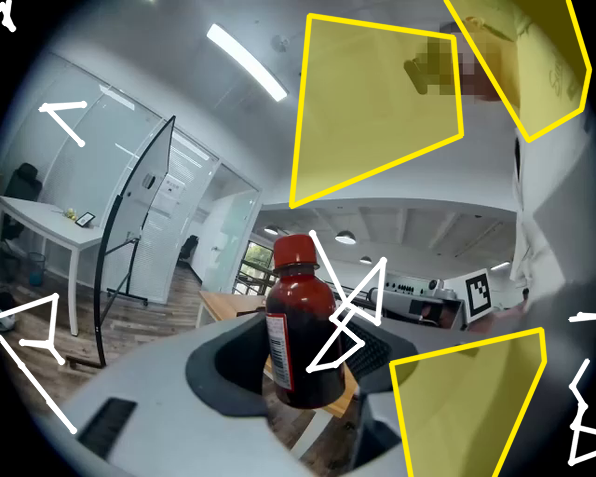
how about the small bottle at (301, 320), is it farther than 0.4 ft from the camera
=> no
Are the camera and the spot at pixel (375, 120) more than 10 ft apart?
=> no
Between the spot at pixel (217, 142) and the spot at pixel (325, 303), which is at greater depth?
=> the spot at pixel (217, 142)
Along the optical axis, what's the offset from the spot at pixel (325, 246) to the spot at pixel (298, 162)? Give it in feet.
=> -17.4 ft
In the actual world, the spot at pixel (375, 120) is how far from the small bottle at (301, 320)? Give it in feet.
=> 9.7 ft
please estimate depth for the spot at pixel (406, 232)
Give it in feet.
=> 15.9 ft
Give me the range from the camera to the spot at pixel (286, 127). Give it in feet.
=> 7.9 ft
